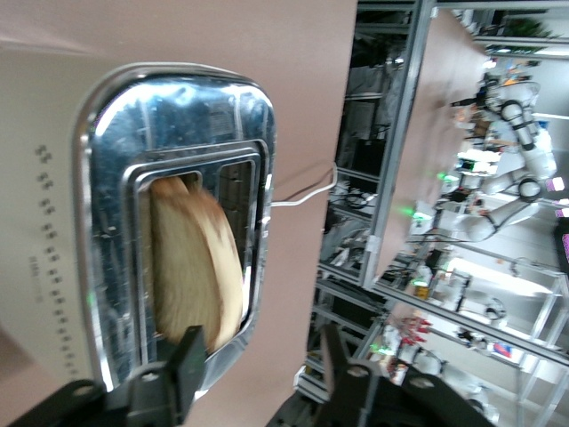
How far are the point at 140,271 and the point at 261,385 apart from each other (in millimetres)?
751

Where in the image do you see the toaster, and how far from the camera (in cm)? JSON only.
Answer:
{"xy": [106, 179], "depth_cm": 15.7}

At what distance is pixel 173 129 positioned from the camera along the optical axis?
17.8cm

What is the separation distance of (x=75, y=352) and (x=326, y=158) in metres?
0.65

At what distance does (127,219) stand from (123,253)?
0.060 feet

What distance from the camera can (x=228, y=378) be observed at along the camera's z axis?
2.252 ft

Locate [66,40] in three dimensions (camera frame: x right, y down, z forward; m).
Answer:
(-0.183, -0.144, 0.282)

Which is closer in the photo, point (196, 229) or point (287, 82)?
point (196, 229)

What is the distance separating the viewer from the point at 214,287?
191mm

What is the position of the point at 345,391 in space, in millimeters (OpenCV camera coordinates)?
(18, 53, 102)

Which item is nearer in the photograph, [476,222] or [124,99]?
[124,99]

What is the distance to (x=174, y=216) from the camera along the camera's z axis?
0.19 m

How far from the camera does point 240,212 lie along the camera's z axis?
26.4 cm

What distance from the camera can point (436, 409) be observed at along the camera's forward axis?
0.305ft

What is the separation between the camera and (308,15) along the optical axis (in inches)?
22.16

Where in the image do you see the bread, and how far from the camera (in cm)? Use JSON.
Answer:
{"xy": [191, 266], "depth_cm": 19.4}

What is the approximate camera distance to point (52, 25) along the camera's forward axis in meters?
0.27

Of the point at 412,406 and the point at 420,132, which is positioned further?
the point at 420,132

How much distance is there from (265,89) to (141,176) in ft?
1.30
